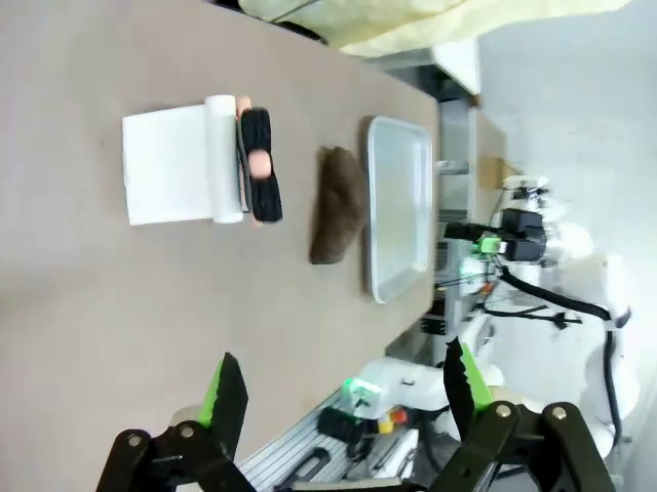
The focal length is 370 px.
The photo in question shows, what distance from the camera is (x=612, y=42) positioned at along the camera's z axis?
2.379 m

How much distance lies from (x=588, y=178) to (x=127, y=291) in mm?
3942

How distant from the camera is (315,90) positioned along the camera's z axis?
51.3 cm

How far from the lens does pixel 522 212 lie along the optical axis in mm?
535

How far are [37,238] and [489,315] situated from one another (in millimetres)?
2848

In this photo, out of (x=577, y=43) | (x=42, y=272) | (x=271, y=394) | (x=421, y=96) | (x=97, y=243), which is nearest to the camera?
(x=42, y=272)

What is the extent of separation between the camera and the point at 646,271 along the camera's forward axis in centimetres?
273.5

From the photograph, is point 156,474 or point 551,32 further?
point 551,32

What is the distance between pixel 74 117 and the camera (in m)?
0.245

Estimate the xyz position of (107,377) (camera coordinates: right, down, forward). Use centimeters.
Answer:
(-21.9, 10.8, 29.8)

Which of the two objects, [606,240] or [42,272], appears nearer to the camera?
[42,272]

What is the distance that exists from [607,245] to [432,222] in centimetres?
319.6

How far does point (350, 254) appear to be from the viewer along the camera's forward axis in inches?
25.64

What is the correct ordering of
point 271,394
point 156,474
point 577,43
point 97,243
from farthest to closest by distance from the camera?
1. point 577,43
2. point 271,394
3. point 97,243
4. point 156,474

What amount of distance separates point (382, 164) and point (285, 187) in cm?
29.2

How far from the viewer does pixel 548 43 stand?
291.3 cm

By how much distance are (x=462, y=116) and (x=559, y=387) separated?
3160mm

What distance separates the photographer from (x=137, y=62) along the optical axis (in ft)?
0.928

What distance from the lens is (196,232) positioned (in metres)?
0.378

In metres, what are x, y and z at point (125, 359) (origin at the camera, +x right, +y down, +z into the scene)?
(-0.206, 0.092, 0.316)

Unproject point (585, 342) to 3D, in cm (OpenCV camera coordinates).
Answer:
(262.2, 81.4, 322.3)

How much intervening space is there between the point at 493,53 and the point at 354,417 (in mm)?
4038
